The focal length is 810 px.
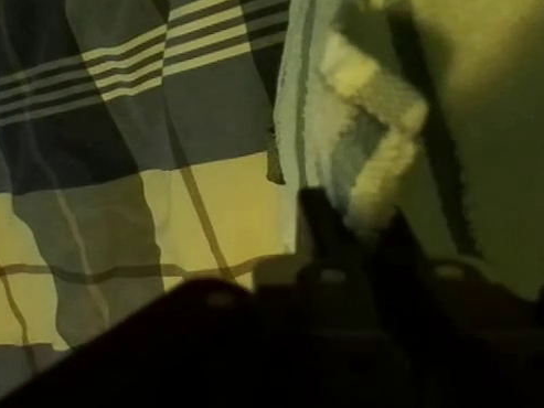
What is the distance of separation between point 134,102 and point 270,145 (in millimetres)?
109

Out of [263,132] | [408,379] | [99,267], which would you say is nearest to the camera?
[408,379]

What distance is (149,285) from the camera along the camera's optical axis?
0.584 m

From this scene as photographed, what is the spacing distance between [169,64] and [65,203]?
17.0 centimetres

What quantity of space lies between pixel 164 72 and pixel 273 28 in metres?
0.085

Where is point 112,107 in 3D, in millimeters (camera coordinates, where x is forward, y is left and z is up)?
(528, 107, 64)

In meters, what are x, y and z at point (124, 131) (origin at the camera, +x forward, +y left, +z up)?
(0.533, 0.099, 0.048)

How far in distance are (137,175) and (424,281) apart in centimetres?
43.0

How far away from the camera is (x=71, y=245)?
0.614m

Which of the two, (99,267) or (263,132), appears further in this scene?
(99,267)

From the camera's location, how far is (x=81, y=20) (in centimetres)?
51.4

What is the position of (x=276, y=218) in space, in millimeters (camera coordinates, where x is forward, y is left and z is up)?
(487, -2, -8)

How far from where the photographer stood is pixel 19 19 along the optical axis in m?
0.550

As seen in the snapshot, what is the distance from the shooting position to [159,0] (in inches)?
18.58

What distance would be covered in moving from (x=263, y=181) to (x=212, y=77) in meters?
0.068

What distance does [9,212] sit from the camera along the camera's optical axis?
0.645 meters

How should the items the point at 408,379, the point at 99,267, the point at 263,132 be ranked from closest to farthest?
the point at 408,379, the point at 263,132, the point at 99,267

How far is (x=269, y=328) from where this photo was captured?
4.88 inches

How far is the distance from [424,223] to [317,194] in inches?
1.34

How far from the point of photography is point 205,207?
51.1 cm

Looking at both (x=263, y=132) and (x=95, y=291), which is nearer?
(x=263, y=132)

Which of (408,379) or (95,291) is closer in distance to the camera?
(408,379)

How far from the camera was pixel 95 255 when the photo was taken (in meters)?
0.602
